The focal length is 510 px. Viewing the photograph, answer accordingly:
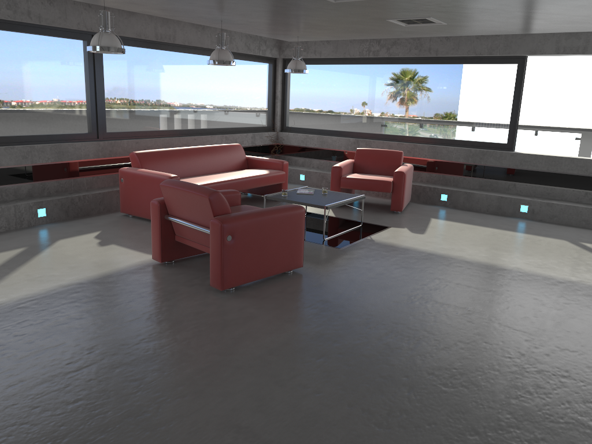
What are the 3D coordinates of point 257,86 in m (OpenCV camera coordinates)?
(-0.77, -2.71, 10.27)

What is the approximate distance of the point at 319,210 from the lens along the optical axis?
7943 millimetres

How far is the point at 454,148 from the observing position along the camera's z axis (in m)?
8.77

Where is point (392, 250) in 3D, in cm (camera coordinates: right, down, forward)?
(113, 33, 600)

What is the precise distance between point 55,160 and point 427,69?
6.20 meters

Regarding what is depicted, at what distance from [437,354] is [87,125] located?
5936mm

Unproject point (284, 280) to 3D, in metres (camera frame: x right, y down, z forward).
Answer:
(-0.11, 0.56, 4.85)

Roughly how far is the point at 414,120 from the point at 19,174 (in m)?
6.42

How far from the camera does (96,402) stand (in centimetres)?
285

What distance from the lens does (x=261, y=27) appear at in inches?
288

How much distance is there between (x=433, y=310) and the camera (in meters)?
4.30

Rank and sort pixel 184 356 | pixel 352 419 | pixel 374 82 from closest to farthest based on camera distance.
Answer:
pixel 352 419 < pixel 184 356 < pixel 374 82

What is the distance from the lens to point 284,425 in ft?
8.89

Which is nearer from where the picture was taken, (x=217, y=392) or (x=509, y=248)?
(x=217, y=392)

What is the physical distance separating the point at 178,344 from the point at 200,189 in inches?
58.0

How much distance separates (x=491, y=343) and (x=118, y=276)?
3.28 metres

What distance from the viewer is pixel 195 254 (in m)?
5.38

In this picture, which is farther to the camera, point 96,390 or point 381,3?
point 381,3

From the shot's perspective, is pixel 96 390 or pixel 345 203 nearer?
pixel 96 390

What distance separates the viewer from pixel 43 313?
13.0 feet

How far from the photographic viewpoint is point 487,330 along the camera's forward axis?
395 centimetres

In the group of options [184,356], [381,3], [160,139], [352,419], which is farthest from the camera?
[160,139]

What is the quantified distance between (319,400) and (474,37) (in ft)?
23.6
